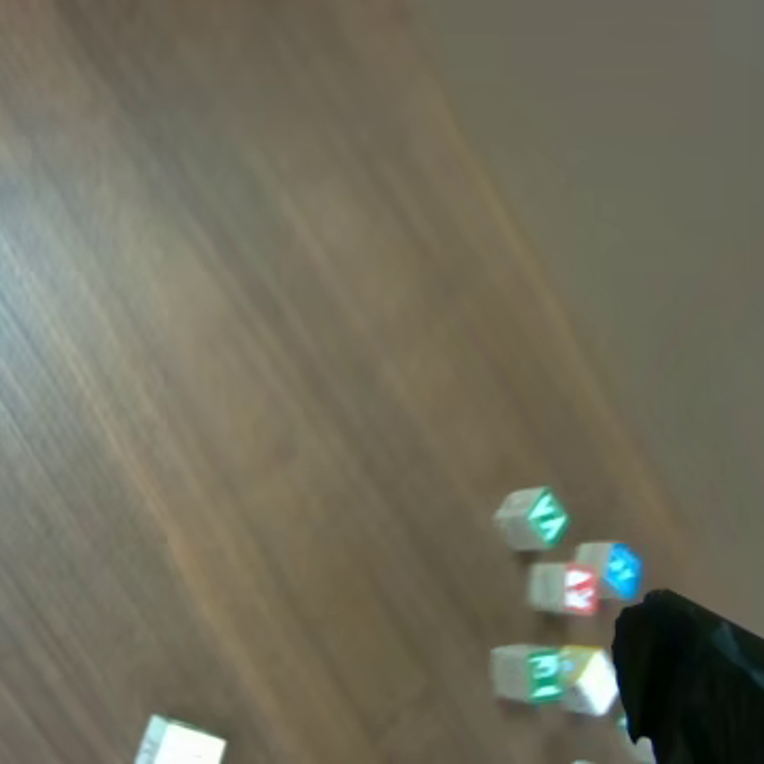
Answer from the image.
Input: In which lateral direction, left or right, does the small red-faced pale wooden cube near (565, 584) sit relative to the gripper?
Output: right
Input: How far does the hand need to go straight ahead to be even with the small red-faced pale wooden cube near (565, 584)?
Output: approximately 276 millimetres
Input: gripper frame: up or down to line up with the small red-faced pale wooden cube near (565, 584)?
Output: down
